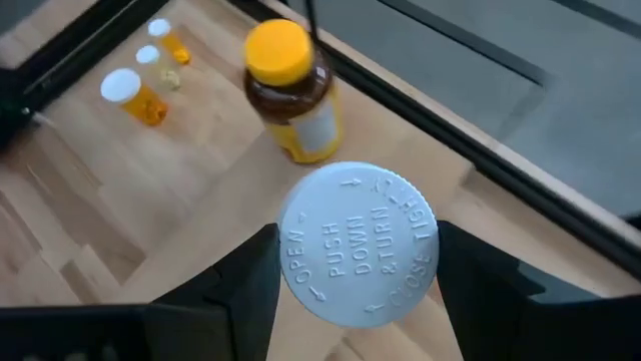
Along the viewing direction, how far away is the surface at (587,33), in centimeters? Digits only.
127.2
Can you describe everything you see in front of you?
A round white cap with raised push-down-and-turn instructions is between my black gripper fingers, above a wood-patterned surface. Beyond it stand a brown bottle with a yellow cap and three small containers with white lids, at least two of them orange. A dark frame borders the surface, with a grey area past it.
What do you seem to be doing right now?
Gripping a child-resistant cap, perhaps to open or move it.
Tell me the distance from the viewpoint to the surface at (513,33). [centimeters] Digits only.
130.3
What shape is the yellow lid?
It is a short, round cylinder.
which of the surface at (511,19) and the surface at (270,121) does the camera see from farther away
surface at (511,19)
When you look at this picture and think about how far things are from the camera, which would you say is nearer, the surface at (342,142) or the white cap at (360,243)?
white cap at (360,243)
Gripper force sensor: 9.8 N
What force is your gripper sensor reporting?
My gripper force sensor reads 9.8 N.
